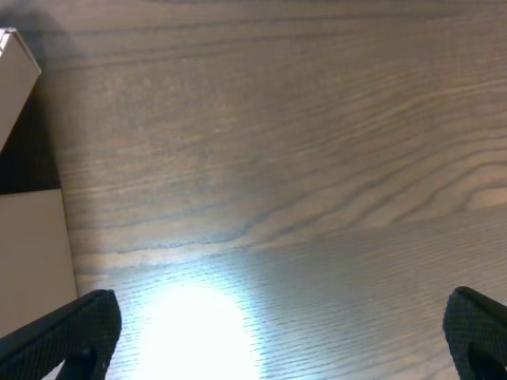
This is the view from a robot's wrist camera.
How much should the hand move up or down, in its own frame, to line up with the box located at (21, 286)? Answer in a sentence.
It's 105 millimetres down in the gripper's frame.
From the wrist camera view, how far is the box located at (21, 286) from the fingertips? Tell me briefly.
About 261 millimetres straight-line.
